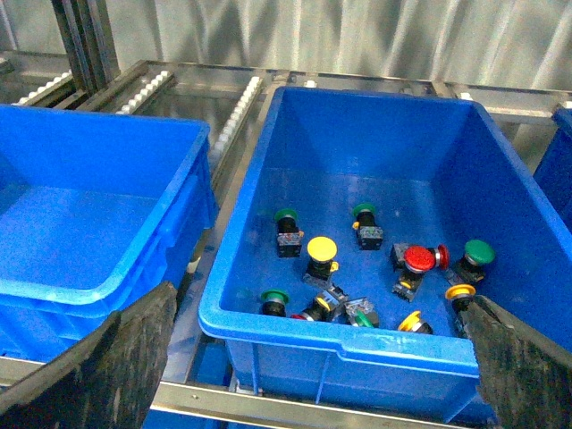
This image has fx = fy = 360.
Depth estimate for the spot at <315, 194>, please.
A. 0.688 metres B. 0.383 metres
A. 0.688 metres
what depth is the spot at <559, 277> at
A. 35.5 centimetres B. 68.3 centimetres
A. 35.5 centimetres
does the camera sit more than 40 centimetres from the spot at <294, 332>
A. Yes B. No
B. No
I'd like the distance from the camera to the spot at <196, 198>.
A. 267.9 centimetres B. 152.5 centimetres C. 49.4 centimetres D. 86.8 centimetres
C. 49.4 centimetres
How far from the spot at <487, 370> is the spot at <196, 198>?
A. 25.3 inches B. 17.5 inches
B. 17.5 inches
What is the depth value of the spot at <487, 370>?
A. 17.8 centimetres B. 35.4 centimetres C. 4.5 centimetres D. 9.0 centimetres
D. 9.0 centimetres
